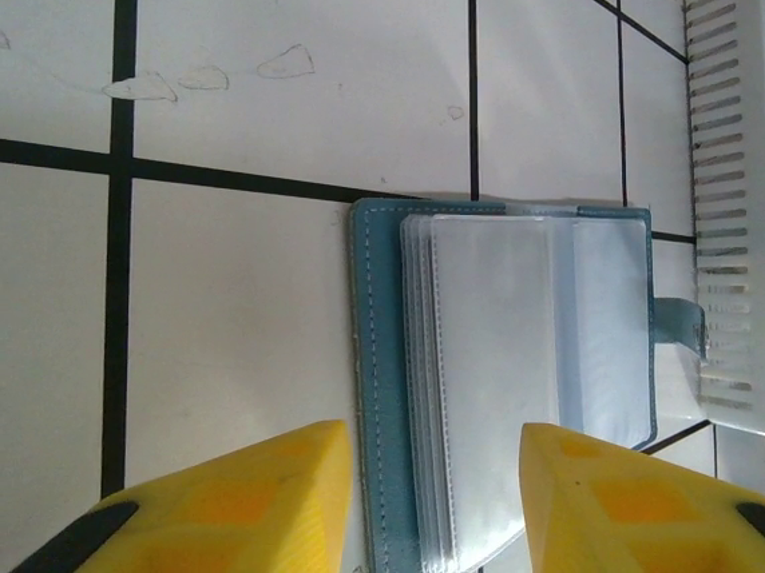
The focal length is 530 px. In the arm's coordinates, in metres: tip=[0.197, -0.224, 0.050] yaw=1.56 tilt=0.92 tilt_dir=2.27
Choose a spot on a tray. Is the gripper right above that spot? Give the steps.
Tray: at (729, 201)
Going straight down, the gripper lands at: (306, 411)
Offset right in the image ≈ 0.227 m
Offset up in the image ≈ 0.076 m
Image right, in the arm's axes = (cos(yaw), sin(yaw)) = (cos(1.56), sin(1.56)) = (0.011, 1.000)
Image up, in the arm's axes = (-sin(yaw), cos(yaw)) = (-1.000, 0.011)
Move = offset right × image right + offset up × image up = 0.227 × (0.011, 1.000) + 0.076 × (-1.000, 0.011) = (-0.074, 0.228) m
New position = tip + move = (0.197, -0.224) + (-0.074, 0.228) = (0.123, 0.004) m
Length of the move = √((-0.074)² + 0.228²) = 0.240 m
Lined up (within 0.02 m)? 0.240 ≥ 0.02, so no
